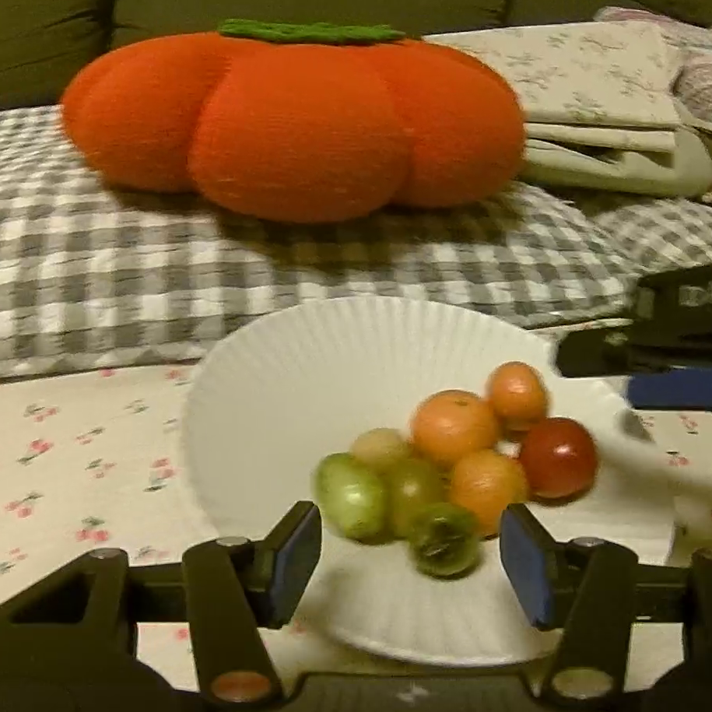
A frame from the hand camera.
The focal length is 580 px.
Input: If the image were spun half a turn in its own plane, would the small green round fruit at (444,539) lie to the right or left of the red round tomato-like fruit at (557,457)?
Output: right
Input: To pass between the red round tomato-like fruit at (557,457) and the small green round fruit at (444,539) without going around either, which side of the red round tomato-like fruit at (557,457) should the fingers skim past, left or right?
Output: left
